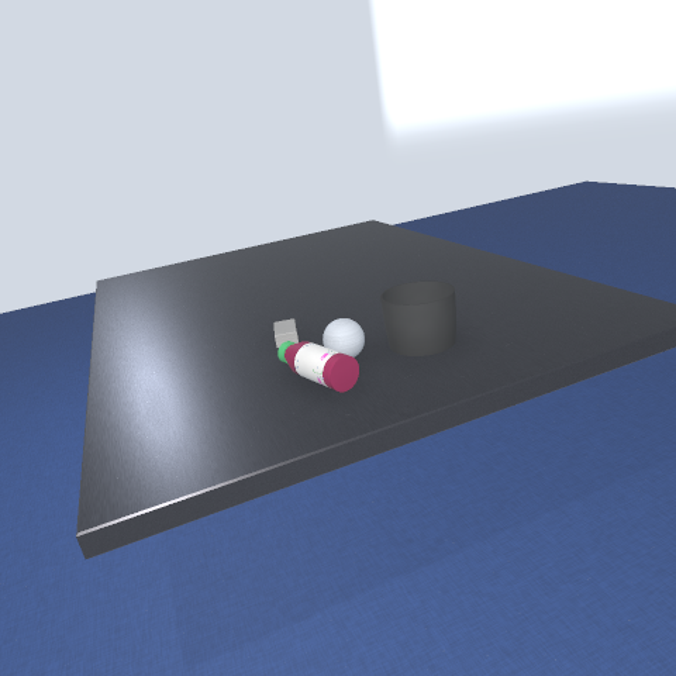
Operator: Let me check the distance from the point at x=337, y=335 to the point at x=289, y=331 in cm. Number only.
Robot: 13.0
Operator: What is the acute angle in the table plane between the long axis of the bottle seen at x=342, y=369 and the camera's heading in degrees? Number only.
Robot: 36
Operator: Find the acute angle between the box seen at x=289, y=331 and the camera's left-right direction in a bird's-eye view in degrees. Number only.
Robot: 83
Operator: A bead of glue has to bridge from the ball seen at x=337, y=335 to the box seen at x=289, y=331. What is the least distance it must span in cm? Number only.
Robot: 7.6
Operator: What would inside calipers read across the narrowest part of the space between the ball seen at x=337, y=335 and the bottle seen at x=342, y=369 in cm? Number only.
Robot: 1.2
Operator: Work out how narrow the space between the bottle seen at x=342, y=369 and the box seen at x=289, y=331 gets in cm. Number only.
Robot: 6.8
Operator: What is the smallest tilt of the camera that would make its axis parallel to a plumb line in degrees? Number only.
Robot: 69
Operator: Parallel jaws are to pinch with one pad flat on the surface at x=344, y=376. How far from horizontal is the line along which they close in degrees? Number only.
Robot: 0
